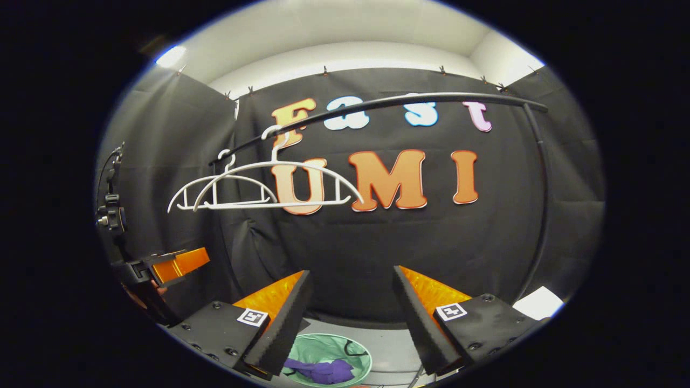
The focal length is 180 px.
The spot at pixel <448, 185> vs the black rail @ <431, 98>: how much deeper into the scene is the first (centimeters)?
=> Estimated 52.2 cm.
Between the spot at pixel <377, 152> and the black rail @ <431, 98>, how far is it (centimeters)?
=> Straight line: 57.0 cm.
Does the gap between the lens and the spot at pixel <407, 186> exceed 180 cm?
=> nope
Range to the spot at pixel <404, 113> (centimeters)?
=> That's 75.7 cm.
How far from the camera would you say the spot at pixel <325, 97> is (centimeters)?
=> I'd estimate 82.1 cm.
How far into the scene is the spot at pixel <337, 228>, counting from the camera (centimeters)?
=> Roughly 82.1 cm from the viewpoint.
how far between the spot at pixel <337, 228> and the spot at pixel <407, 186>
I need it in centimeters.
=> About 40.4 cm.
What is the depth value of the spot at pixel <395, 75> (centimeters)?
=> 76.7 cm from the camera.
